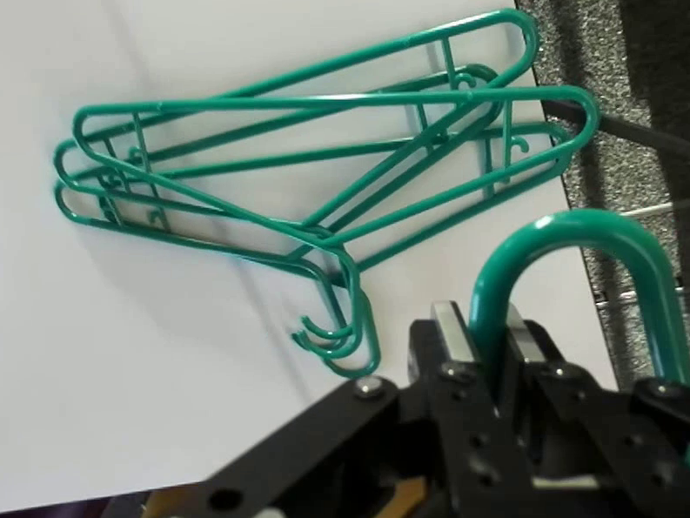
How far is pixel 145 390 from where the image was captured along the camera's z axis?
665 mm

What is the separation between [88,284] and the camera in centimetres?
61.2

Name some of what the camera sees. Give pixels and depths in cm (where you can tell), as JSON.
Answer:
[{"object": "hanger", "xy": [584, 228]}, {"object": "worktop", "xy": [70, 350], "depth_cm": 66.1}]

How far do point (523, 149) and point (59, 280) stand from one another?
1.553 feet

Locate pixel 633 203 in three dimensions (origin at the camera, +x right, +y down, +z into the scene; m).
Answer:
(0.584, -0.112, 1.194)

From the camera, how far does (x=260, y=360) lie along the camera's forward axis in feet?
1.999

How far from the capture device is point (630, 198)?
3.910 feet

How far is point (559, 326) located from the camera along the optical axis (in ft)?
1.692

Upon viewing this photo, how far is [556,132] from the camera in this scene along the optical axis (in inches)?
17.24

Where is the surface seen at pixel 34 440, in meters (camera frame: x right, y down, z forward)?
(-0.388, 0.227, 0.748)

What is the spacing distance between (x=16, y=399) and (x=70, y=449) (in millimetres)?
90

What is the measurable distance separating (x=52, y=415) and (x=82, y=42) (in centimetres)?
45.1

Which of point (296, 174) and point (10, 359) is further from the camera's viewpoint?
point (10, 359)

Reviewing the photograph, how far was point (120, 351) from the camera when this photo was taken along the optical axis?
64.6 cm

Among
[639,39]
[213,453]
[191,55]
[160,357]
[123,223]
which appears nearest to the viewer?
[191,55]

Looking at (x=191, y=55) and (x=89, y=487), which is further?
(x=89, y=487)

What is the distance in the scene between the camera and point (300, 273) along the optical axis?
542 mm

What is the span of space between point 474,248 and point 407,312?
8.8cm
